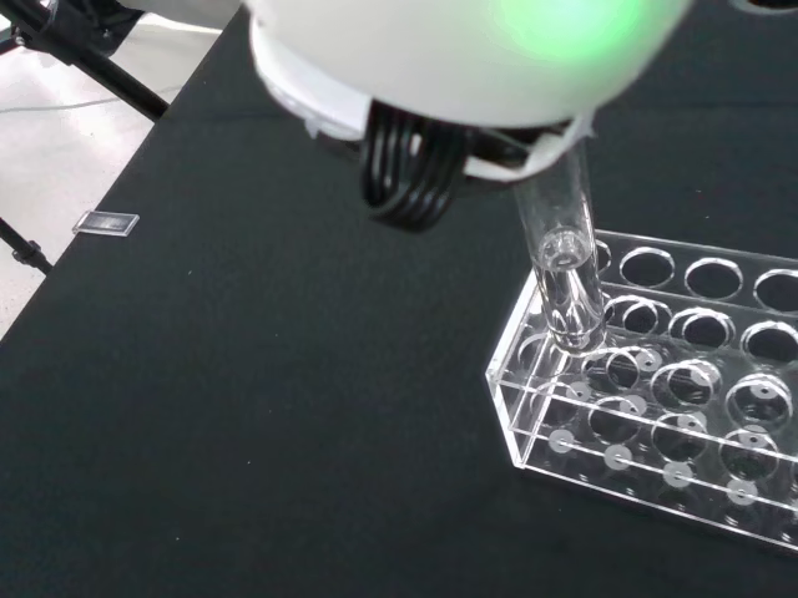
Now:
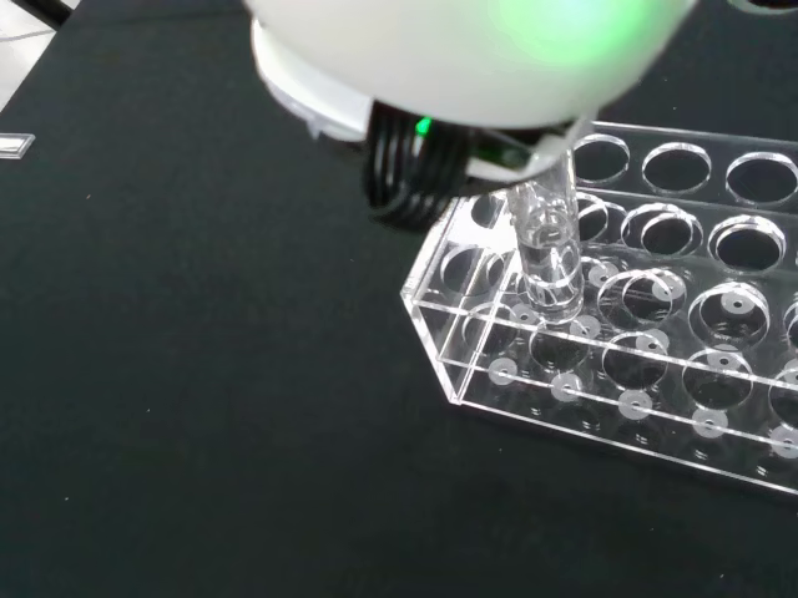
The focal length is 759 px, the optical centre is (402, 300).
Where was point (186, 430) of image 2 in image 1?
[282, 481]
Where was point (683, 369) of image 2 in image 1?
[720, 445]
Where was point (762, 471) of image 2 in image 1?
[786, 537]
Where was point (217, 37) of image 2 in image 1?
[302, 136]
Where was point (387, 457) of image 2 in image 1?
[460, 512]
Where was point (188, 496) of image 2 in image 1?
[285, 539]
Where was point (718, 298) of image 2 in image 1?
[749, 387]
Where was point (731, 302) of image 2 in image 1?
[759, 388]
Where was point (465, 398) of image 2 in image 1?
[528, 462]
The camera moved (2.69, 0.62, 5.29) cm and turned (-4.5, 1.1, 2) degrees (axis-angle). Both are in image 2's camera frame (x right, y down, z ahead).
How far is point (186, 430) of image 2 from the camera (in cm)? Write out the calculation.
Same point in image 1: (282, 481)
Lens distortion: small
Without the rotation = (282, 481) rotated by (4.5, -1.1, -2) degrees = (274, 424)
Shift in x = 274 − 186 = 88 px
Pixels from centre = 274 − 402 = -128 px
Depth = (focal length × move right − pixels from centre × move ahead) / shift = (759 × 2.69 − (-128) × 5.29) / 88 = (2041.71 − (-677.12)) / 88 = 2718.83 / 88 = 30.9 cm
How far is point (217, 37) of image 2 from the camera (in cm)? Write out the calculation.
Same point in image 1: (302, 136)
Lens distortion: small
Without the rotation = (302, 136) rotated by (4.5, -1.1, -2) degrees = (278, 76)
Shift in x = 278 − 217 = 61 px
Pixels from centre = 278 − 402 = -124 px
Depth = (focal length × move right − pixels from centre × move ahead) / shift = (759 × 2.69 − (-124) × 5.29) / 61 = (2041.71 − (-655.96)) / 61 = 2697.67 / 61 = 44.2 cm
